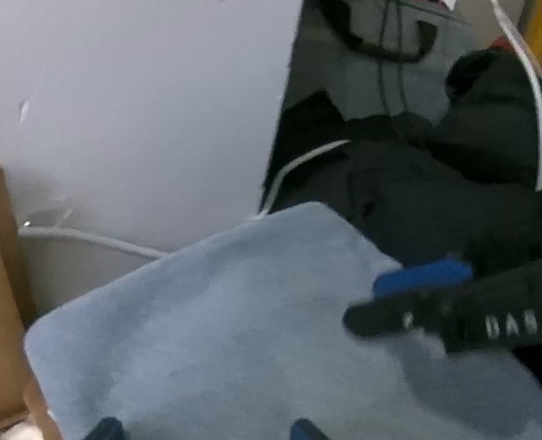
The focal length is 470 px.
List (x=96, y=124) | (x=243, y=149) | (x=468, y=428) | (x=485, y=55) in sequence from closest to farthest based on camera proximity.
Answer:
(x=468, y=428) → (x=96, y=124) → (x=243, y=149) → (x=485, y=55)

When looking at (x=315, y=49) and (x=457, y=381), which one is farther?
(x=315, y=49)

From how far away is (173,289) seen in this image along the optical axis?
0.18 meters

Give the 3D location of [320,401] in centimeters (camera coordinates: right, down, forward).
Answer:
(1.9, 6.5, 16.2)

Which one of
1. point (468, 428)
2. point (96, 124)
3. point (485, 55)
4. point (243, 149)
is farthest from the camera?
point (485, 55)

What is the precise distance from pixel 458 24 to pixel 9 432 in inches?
27.23

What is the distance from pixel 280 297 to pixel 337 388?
0.05 m

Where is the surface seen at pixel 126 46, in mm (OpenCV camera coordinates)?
(-66, -87, 209)

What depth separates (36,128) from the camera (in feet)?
0.63

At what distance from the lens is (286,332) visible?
0.18 meters

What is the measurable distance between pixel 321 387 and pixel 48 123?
165mm

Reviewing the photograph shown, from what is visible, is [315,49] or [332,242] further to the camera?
[315,49]

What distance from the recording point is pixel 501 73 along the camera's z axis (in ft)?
1.35

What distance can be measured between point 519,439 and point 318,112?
421mm

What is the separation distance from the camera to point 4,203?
0.18m

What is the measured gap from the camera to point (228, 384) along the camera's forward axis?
15.7cm

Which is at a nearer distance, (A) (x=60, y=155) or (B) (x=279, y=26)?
(A) (x=60, y=155)

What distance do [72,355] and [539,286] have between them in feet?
0.54

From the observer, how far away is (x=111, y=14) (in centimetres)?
19.4

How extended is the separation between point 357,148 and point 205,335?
0.29 meters

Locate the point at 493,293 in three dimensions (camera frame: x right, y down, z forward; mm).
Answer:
(82, 23, 156)

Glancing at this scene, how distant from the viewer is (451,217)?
1.128ft

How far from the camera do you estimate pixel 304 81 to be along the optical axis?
20.06 inches
